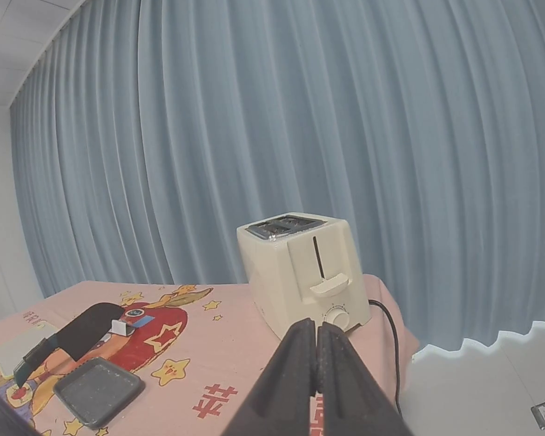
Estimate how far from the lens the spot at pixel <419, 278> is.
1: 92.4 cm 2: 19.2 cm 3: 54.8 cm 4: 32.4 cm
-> 1
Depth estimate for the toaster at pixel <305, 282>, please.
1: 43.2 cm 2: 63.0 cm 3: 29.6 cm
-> 3
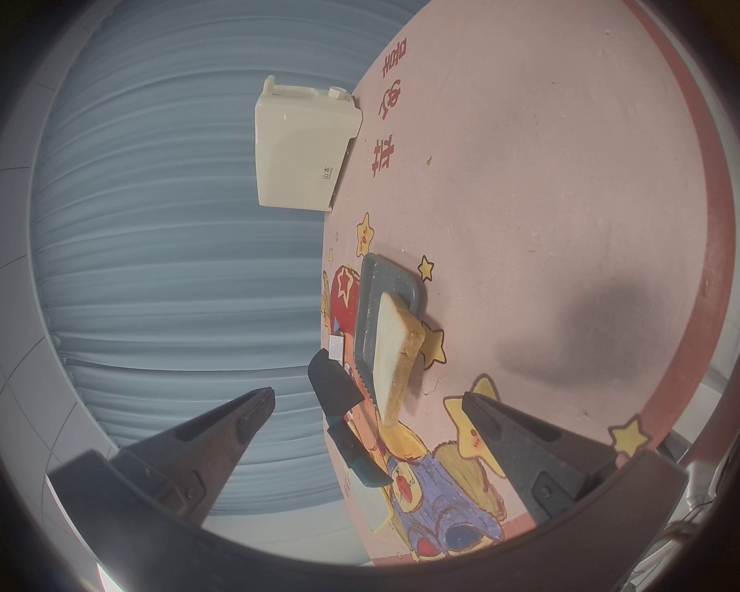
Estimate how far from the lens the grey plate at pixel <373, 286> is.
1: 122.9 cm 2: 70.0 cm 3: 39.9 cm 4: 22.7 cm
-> 4
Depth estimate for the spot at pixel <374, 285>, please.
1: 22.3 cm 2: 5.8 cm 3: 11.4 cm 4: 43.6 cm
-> 1
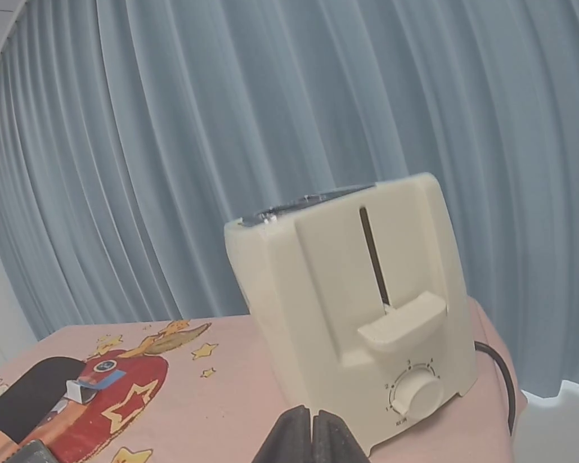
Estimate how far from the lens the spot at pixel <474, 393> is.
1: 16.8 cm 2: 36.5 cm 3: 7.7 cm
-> 1
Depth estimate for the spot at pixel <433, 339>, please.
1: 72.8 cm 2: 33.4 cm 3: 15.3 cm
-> 3
